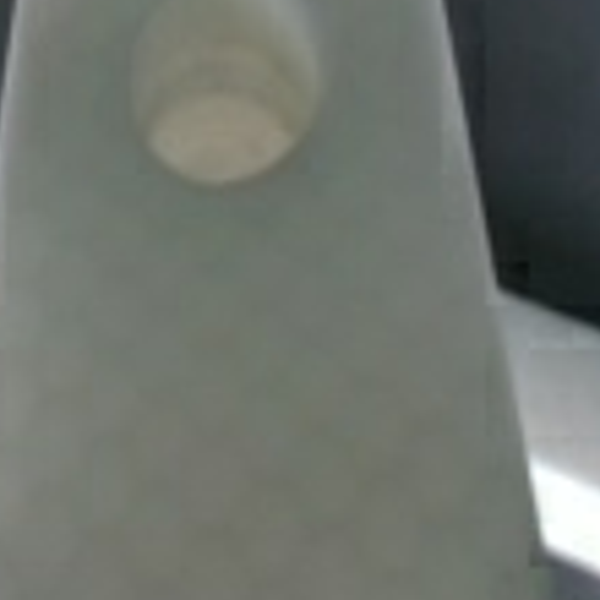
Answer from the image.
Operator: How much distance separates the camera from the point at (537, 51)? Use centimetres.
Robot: I'd estimate 21.6 centimeters.
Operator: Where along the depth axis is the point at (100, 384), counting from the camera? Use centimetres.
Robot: The depth is 7.9 centimeters.
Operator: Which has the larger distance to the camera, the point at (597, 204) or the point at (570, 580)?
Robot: the point at (570, 580)
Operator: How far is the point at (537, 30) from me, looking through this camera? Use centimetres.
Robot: 21.4 centimeters.
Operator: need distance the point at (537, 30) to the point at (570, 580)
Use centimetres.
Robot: It's about 12.3 centimeters.
